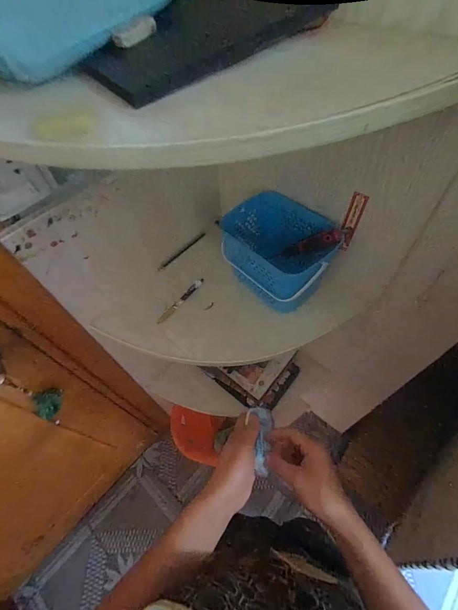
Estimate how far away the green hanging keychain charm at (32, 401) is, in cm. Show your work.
Edge pixels: (0, 390), (62, 406)
Actual size across the view ~ 13.7 cm
Size in pixels = sqrt((62 - 0)**2 + (406 - 390)**2) = 64 px
Focal length ~ 290 px
Depth = focal length * actual size / size in pixels = 290 * 13.7 / 64 = 62.1 cm
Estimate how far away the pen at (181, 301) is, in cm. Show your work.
Edge pixels: (157, 323), (202, 278)
Actual size across the view ~ 13.8 cm
Size in pixels = sqrt((202 - 157)**2 + (323 - 278)**2) = 64 px
Depth = focal length * actual size / size in pixels = 290 * 13.8 / 64 = 62.5 cm
